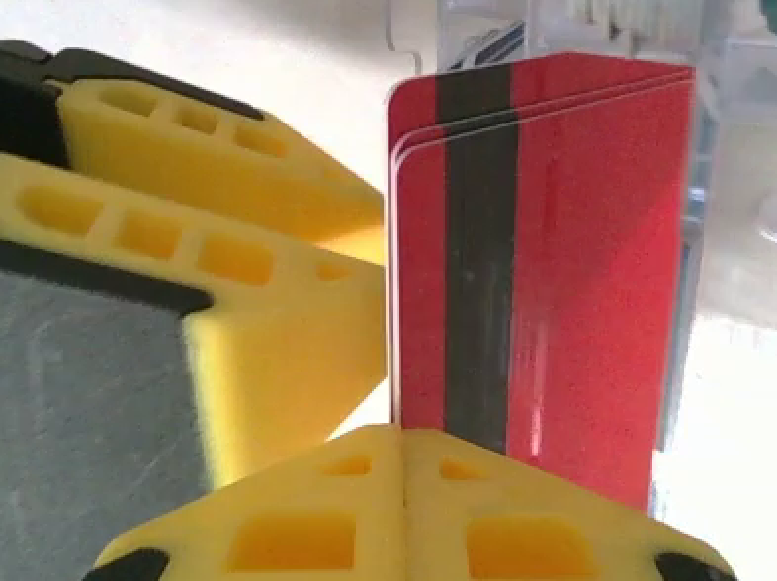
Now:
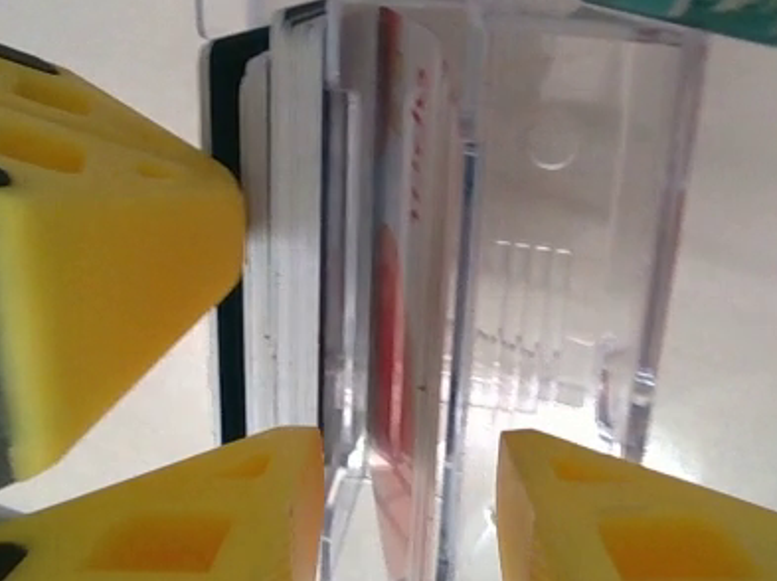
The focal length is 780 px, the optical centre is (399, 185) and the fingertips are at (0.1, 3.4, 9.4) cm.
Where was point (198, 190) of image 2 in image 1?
[370, 283]
